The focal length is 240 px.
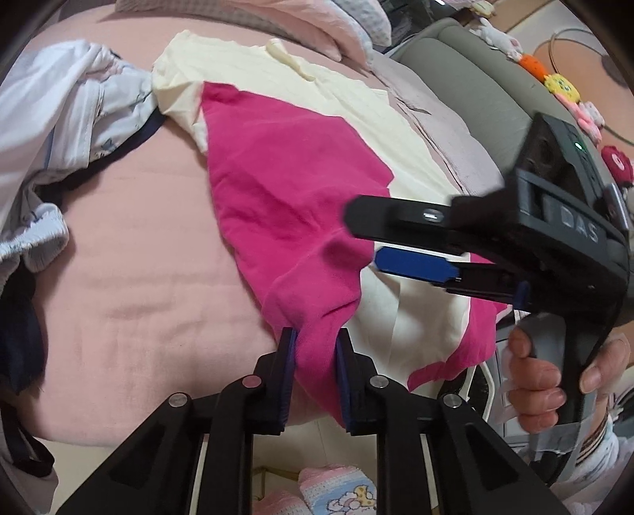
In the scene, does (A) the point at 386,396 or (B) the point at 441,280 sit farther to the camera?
(B) the point at 441,280

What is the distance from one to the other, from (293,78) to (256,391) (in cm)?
42.5

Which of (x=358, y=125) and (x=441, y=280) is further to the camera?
(x=358, y=125)

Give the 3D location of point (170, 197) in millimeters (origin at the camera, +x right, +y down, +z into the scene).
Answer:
(-98, -47, 141)

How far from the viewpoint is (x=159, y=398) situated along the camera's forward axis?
9.4 centimetres

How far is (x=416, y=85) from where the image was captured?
2.406 feet

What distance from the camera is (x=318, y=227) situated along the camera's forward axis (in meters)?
0.141

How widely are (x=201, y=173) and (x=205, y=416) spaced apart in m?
0.162

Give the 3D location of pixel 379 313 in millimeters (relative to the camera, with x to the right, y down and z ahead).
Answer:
(49, 35, 175)

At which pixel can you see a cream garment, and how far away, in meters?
(357, 115), 0.342 meters

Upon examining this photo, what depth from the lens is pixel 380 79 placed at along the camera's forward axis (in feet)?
2.255

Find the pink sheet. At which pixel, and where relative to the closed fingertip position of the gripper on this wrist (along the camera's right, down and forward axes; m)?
(139, 277), offset (-0.100, -0.028, -0.018)

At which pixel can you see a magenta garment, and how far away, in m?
(285,190), 0.143 m

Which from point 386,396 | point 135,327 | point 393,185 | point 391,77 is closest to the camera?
point 386,396

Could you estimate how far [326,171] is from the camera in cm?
16.9

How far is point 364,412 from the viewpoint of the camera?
6.3cm

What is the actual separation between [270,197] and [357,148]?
0.415 ft

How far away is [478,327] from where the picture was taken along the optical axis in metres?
0.228

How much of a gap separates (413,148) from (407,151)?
30 mm

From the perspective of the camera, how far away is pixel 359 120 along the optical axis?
0.331 m
